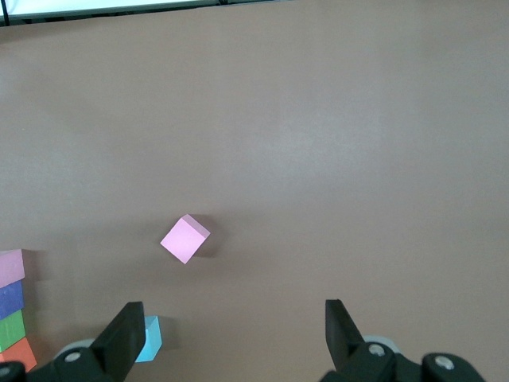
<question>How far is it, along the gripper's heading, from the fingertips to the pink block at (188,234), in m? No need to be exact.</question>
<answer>about 0.38 m</answer>
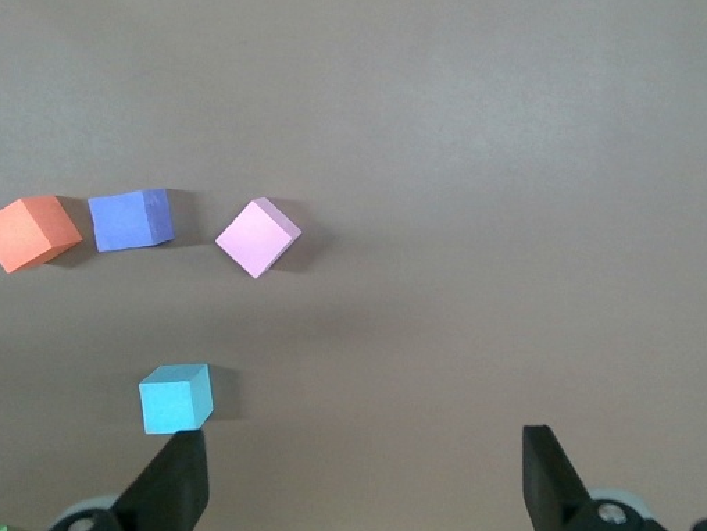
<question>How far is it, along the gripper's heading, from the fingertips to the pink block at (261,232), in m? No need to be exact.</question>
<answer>about 0.41 m</answer>
